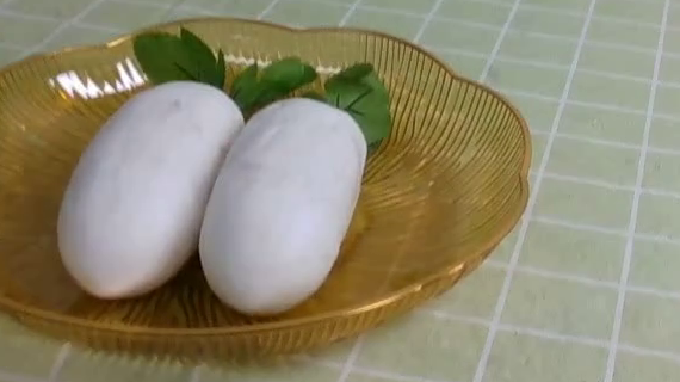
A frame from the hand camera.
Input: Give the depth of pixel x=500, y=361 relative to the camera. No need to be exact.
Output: Depth: 410 millimetres.
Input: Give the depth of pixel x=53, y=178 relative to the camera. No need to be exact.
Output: Depth: 508 millimetres.
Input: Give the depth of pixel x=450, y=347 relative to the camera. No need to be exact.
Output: Depth: 416 millimetres.
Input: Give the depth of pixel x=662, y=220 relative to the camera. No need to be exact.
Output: Depth: 490 millimetres.
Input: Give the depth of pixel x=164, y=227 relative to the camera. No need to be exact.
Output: Depth: 428 millimetres.
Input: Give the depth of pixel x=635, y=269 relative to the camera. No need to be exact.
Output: Depth: 459 millimetres.
